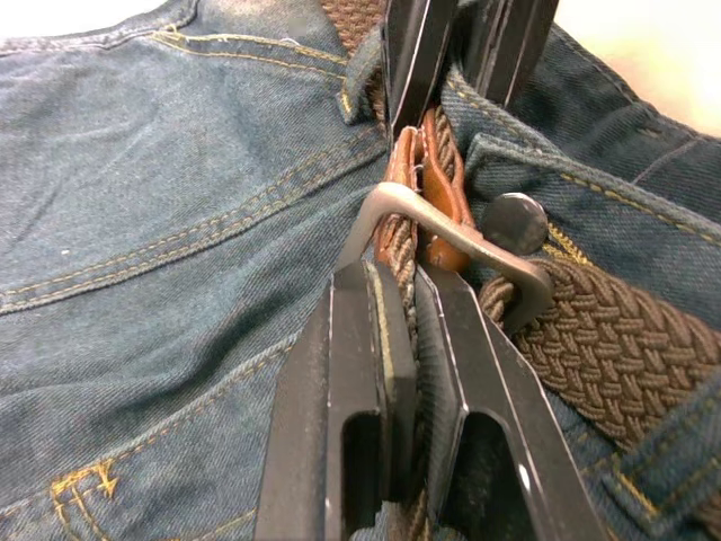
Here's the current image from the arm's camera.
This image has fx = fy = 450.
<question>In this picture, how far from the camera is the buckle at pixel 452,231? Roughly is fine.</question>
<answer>approx. 0.08 m</answer>
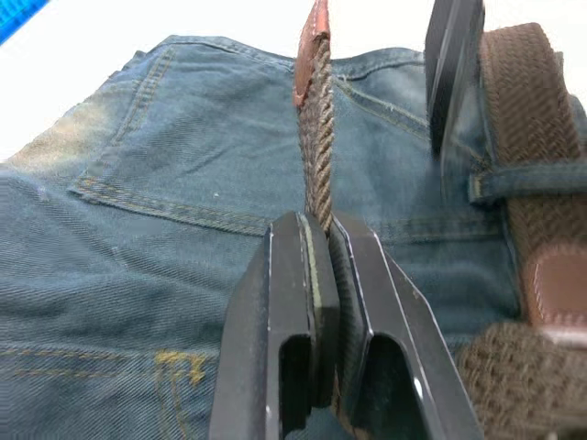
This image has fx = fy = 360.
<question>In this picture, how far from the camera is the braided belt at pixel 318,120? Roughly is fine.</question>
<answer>approx. 0.09 m</answer>
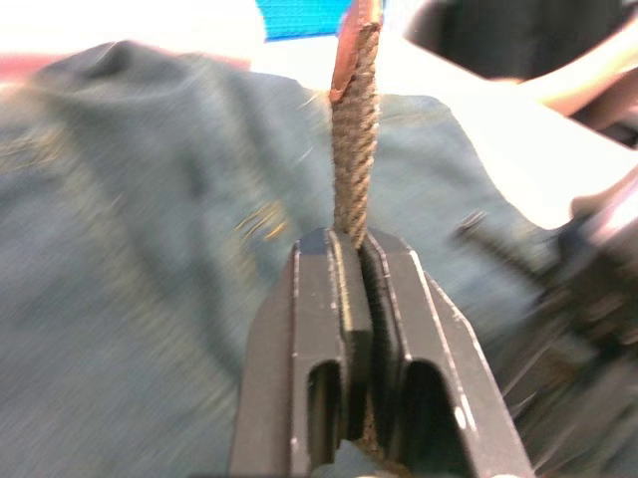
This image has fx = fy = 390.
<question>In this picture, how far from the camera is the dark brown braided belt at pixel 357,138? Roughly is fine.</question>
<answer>approx. 0.08 m</answer>
